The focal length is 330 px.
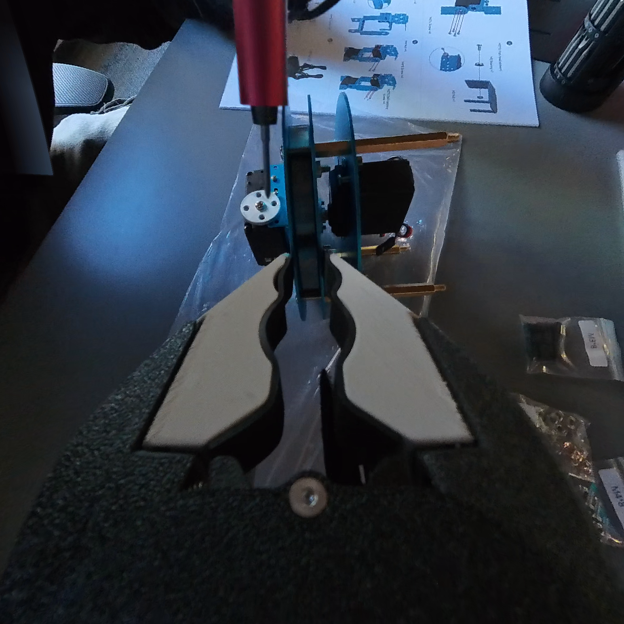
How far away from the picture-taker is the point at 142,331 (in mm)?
232

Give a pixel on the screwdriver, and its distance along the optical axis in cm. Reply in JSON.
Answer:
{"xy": [258, 6], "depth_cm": 10.8}

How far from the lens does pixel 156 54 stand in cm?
140.4

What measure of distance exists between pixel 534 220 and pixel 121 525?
0.969 ft

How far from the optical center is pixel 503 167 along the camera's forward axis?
260 mm

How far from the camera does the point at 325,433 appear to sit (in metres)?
0.206

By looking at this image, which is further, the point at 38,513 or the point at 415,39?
the point at 415,39

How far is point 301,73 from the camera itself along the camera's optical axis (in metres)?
0.301

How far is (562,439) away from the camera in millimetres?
198

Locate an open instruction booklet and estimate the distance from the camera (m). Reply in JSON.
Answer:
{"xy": [428, 40], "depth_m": 0.305}

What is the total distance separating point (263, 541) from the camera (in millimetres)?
49

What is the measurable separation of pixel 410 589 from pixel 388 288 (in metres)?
0.152

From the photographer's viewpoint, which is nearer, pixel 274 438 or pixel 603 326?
pixel 274 438

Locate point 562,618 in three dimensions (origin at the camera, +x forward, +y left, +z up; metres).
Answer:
(0.043, -0.031, -0.037)

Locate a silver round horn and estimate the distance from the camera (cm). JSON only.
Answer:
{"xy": [260, 210], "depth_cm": 15.0}

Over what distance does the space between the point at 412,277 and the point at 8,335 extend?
0.965 ft

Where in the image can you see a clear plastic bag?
(428, 203)

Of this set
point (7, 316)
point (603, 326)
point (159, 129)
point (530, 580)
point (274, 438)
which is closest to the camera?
point (530, 580)

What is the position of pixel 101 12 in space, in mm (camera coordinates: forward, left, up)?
(326, 226, 322)

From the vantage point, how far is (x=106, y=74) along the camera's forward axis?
138.2 centimetres

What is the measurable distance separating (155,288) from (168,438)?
20.1cm
